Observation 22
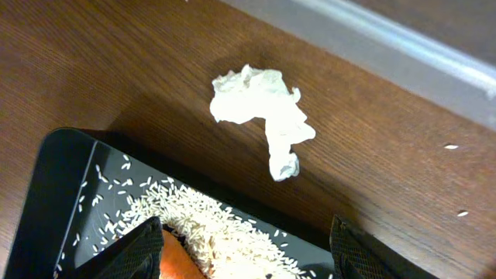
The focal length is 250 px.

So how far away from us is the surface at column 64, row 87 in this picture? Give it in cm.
The camera is 21.0 centimetres from the surface at column 64, row 87.
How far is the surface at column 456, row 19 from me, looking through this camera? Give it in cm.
Close to 16.2 centimetres.
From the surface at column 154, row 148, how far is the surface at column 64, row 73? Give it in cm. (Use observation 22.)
About 9.9 centimetres apart.
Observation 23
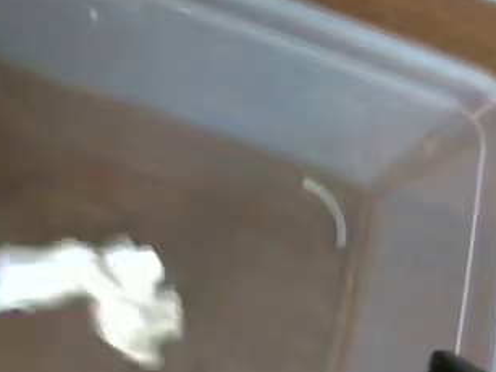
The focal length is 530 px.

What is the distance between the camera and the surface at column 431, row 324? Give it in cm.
About 19.5 centimetres from the camera.
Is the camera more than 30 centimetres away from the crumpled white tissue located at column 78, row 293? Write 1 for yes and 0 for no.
0
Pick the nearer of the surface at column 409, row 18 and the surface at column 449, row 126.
The surface at column 449, row 126, it seems.
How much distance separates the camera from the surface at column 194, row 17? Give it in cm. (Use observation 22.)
18.6 centimetres or so.
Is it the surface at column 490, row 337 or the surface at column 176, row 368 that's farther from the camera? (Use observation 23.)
That would be the surface at column 176, row 368.
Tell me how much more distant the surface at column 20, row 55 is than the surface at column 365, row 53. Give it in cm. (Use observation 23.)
About 6.0 centimetres further away.
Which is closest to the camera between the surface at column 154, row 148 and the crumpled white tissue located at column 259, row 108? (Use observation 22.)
I'd say the crumpled white tissue located at column 259, row 108.
